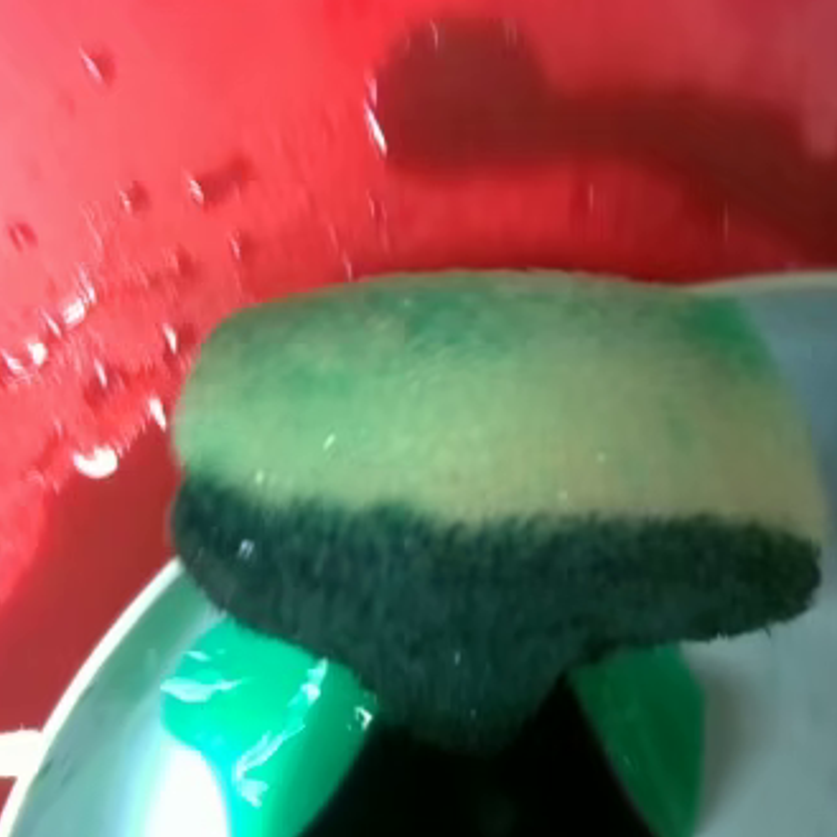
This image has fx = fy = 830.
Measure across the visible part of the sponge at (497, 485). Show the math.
Physical size ≈ 4.3 cm
Edge pixels: (497, 273), (497, 749)
Size in the image = 749 − 273 = 476 px
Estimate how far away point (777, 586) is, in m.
0.075
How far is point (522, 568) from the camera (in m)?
0.067
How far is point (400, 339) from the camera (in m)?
0.073
